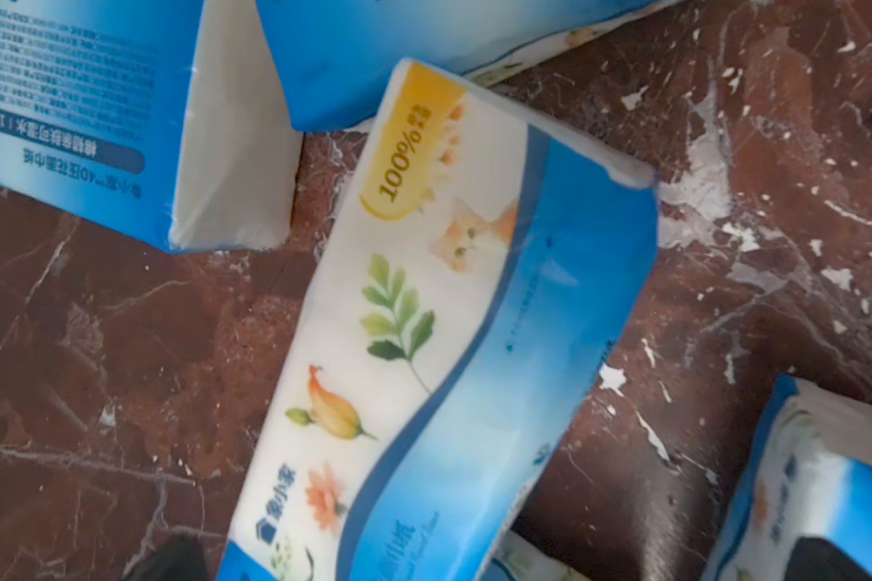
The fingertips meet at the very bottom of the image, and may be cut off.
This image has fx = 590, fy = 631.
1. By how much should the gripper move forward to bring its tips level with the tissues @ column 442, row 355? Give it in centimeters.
4.8
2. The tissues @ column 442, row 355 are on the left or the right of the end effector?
left
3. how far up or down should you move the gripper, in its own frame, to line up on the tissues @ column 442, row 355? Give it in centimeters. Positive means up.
+0.1
